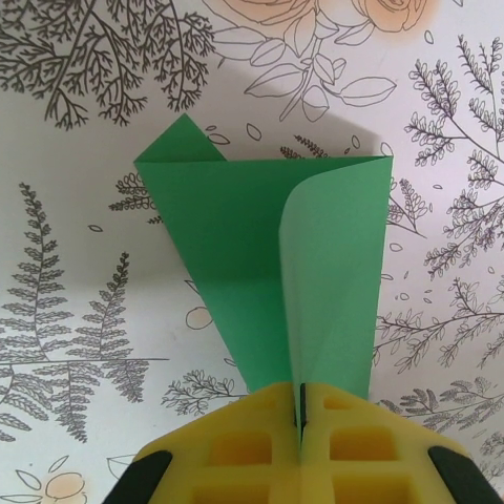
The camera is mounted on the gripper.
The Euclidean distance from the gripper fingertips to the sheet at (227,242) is 5 centimeters.
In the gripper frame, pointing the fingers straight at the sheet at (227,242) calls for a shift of 2 centimeters to the left and 2 centimeters up.
